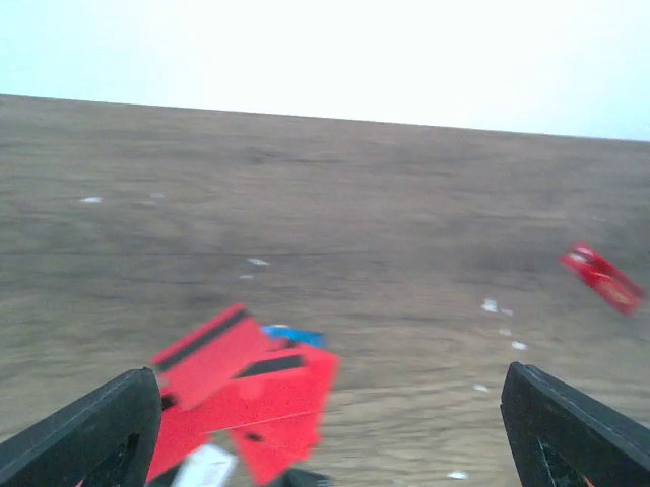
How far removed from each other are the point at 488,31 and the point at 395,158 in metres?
0.181

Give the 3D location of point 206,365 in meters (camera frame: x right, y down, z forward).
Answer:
(-0.099, 0.096, 0.320)

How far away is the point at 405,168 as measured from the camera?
502 millimetres

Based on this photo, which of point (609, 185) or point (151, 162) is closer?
point (151, 162)

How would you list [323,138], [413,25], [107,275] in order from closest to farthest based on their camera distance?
[107,275] → [413,25] → [323,138]

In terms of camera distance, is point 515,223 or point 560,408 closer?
point 560,408

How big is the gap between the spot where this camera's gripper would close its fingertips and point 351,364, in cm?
25.5

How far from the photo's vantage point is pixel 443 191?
0.488 meters

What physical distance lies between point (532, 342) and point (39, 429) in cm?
40.2

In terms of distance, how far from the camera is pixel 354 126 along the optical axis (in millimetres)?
539

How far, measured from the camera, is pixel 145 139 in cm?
46.6

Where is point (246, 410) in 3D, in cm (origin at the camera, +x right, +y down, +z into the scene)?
(-6.4, 12.5, 30.4)

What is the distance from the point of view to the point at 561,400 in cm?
7.3

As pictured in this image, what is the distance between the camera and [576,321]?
40.0cm

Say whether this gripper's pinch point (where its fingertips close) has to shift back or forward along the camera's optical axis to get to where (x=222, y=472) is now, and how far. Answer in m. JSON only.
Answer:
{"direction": "forward", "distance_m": 0.183}

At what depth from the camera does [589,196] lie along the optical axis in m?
0.523

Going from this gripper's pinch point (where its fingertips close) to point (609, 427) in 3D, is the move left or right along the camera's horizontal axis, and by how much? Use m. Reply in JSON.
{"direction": "right", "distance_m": 0.045}

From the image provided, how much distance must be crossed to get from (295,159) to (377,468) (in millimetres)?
339

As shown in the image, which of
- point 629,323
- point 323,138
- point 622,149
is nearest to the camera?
point 629,323

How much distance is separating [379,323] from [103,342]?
235mm

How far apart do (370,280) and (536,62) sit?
367mm

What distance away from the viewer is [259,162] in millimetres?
470

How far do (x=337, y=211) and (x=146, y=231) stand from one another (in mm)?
198

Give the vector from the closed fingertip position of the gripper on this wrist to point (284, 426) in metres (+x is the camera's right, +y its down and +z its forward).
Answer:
(-0.034, 0.102, 0.207)

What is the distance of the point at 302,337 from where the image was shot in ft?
1.143

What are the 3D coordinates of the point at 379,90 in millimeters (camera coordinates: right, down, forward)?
(65, -204, 517)

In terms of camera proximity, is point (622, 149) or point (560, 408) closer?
point (560, 408)
